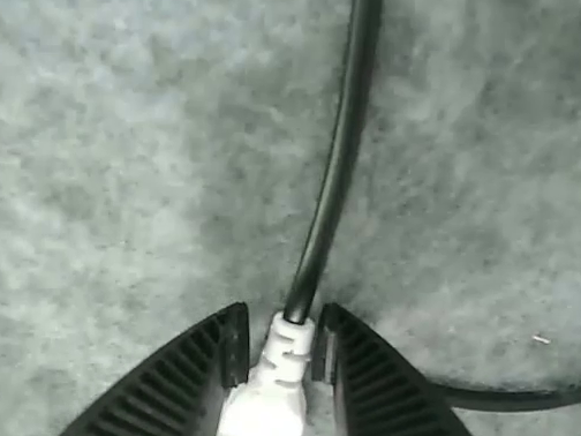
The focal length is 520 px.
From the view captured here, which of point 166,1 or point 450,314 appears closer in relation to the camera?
point 166,1

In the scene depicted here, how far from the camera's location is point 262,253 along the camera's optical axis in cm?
12.8

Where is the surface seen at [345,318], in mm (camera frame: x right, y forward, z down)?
(13, 123, 24)

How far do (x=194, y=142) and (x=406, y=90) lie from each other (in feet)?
0.158

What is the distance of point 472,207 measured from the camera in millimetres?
120

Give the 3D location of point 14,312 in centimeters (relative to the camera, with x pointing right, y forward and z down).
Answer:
(-7.5, 14.1, 2.6)

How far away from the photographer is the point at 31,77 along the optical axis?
11.7 cm

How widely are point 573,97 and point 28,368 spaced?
153 mm

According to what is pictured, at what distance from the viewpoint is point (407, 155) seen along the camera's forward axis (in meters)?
0.117

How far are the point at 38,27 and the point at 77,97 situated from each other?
1.6 centimetres

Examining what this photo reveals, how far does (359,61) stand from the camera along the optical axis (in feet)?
0.350

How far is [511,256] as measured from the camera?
4.89 inches

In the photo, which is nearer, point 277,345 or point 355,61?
point 355,61

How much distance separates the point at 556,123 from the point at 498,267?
35 mm

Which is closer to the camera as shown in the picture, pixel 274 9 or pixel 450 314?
pixel 274 9

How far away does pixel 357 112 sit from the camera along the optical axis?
11.1 centimetres

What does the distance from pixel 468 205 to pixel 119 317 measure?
0.093 metres

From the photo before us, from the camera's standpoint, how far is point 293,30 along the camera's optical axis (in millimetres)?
110

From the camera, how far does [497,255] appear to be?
0.124 metres

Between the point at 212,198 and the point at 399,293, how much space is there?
0.169 feet

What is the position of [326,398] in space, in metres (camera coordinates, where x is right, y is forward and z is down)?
(0.010, 0.141, 0.049)
